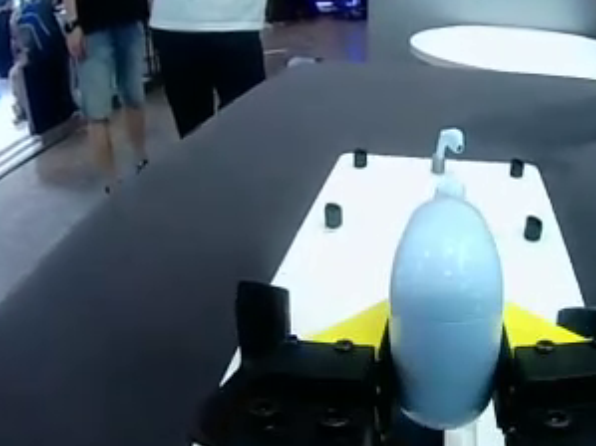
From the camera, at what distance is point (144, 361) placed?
18.2cm

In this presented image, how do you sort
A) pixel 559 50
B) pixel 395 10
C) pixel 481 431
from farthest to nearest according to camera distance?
1. pixel 395 10
2. pixel 559 50
3. pixel 481 431

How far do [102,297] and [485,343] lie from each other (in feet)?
0.69

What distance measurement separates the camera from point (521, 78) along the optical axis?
20.47 inches

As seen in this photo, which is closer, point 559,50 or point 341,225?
point 341,225

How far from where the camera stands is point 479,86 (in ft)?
1.63

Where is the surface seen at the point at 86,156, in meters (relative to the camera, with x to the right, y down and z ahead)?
(-1.288, -0.311, 2.261)

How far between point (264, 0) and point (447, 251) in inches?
46.85

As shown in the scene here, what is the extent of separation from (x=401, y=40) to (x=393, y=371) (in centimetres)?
134.8

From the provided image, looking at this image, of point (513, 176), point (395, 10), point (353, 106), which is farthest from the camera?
point (395, 10)

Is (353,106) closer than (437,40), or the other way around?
(353,106)

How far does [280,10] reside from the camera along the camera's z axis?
4835 mm

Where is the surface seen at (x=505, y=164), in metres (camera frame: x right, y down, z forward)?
(0.162, -0.044, 0.299)

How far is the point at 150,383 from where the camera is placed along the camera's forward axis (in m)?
0.17

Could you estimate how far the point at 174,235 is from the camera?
10.73 inches

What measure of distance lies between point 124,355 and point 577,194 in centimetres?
30.9

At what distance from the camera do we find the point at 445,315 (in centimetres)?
7.9

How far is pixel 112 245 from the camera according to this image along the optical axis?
26.6cm

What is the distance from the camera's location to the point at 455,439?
0.13 meters

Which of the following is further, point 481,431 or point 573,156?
point 573,156

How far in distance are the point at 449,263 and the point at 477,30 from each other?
1213 millimetres

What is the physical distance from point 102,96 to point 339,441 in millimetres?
1698

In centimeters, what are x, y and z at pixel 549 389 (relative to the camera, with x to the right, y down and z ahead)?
(4.5, 3.5, 6.7)
